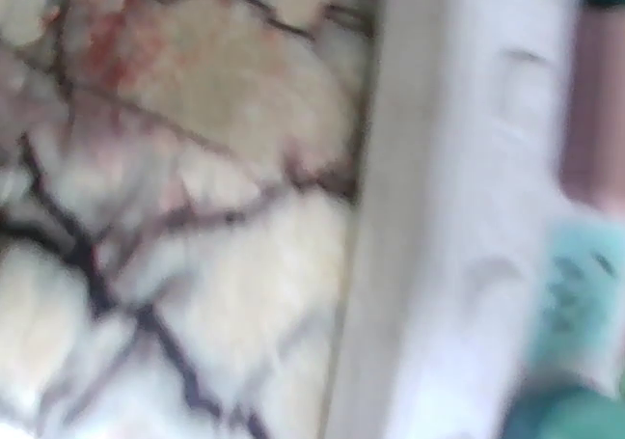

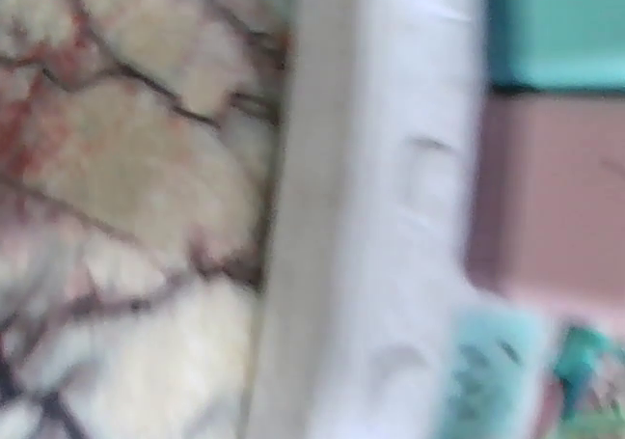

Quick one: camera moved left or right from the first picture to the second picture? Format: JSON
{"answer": "right"}
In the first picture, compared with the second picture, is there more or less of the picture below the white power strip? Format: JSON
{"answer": "more"}
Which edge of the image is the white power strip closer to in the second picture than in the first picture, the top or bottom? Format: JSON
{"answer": "bottom"}
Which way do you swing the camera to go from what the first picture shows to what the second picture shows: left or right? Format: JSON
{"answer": "right"}
